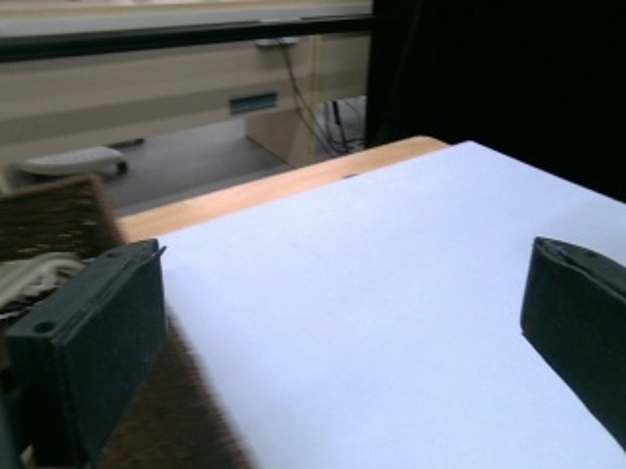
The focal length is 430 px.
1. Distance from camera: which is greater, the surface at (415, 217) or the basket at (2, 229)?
surface at (415, 217)
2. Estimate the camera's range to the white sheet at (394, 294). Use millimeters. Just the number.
423
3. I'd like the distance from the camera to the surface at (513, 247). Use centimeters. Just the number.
49.8
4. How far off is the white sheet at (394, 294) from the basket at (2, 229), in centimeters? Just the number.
34.5
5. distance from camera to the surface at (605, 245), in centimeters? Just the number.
50.8
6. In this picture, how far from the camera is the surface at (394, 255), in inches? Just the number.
18.7
